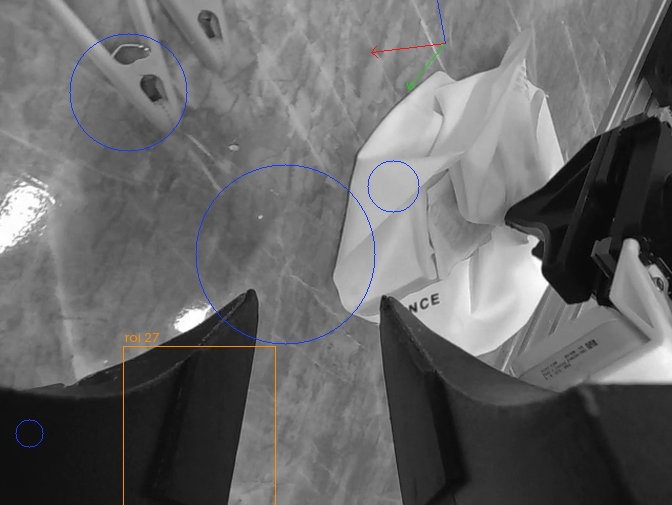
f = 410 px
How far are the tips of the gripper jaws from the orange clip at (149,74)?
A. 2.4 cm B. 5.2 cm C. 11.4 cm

C

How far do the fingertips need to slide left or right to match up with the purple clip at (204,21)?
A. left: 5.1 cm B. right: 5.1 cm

A

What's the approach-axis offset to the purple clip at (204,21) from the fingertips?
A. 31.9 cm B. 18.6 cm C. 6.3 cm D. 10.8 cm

D

